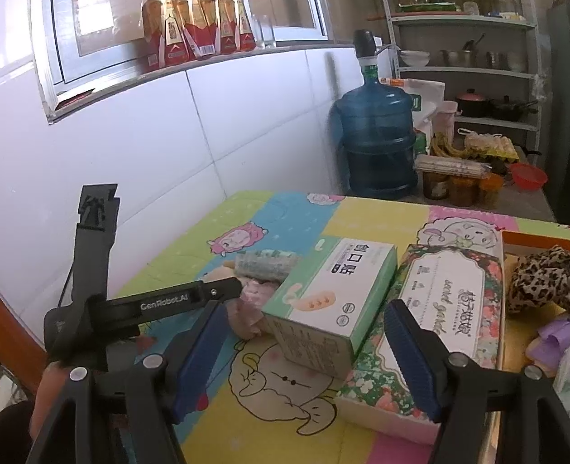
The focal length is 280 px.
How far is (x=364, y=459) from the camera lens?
0.127m

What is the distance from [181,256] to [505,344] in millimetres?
399

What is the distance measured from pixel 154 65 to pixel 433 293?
51.3 cm

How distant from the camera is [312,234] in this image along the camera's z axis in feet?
1.140

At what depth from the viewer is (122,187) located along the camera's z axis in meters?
0.366

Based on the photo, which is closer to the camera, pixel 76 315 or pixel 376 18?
pixel 76 315

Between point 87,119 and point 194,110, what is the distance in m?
0.204

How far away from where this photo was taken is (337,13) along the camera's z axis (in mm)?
1115

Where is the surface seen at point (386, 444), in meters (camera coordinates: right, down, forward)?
(0.062, 0.137, 0.131)

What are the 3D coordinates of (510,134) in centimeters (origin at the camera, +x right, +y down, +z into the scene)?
(149.4, -66.2, 132.3)

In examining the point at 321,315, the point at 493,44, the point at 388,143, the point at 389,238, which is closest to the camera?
the point at 321,315

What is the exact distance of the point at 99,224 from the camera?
161 mm

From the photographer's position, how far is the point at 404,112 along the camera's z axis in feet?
2.543

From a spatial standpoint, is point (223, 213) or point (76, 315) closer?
point (76, 315)

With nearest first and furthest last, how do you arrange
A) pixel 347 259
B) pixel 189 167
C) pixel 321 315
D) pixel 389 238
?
pixel 321 315 < pixel 347 259 < pixel 389 238 < pixel 189 167

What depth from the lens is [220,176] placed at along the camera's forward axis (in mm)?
528

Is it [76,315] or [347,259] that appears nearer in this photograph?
[76,315]

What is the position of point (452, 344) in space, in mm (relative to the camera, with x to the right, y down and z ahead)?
(90, 62, 123)

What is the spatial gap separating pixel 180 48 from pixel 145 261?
0.369 m

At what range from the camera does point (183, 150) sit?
449 millimetres

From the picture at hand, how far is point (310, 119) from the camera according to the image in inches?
30.24

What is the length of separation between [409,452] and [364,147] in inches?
34.18

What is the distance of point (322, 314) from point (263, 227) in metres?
0.245
